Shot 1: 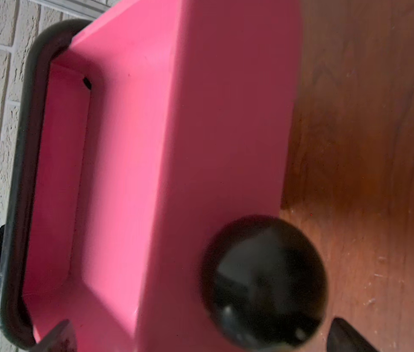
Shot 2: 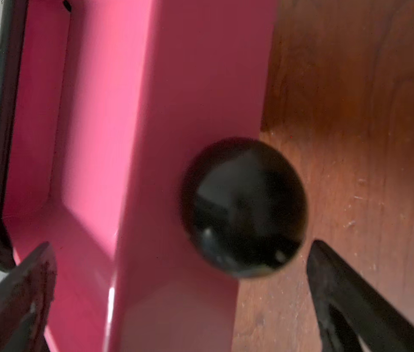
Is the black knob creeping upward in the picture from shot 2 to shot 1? No.
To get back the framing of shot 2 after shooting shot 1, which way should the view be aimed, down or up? Down.
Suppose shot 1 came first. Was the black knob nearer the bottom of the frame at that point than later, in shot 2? Yes.
